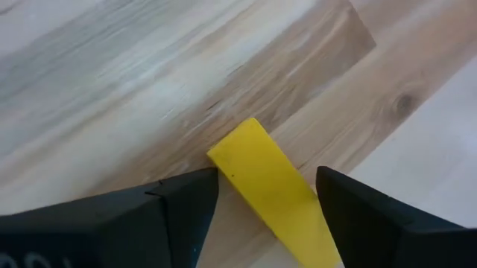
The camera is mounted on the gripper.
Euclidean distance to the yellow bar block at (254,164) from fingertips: 1.5 centimetres
